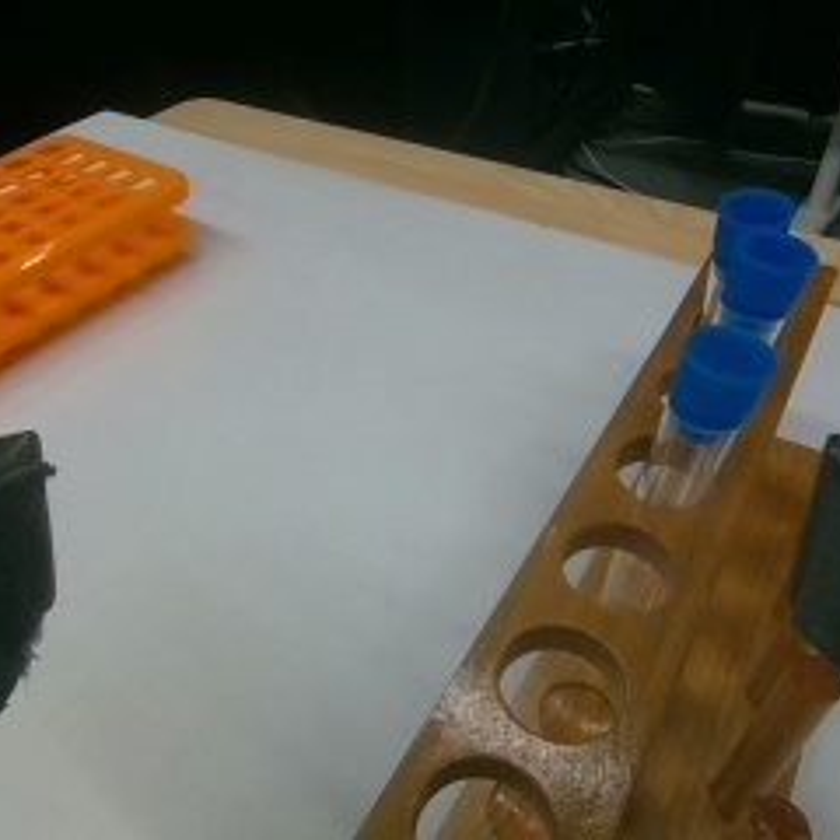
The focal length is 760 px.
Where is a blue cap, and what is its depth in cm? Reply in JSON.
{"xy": [726, 365], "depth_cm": 13.9}
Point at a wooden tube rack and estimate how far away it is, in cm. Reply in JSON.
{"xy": [628, 750], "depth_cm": 12.7}
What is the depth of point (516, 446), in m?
0.300
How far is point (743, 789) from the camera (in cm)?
17.3
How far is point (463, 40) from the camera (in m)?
1.459
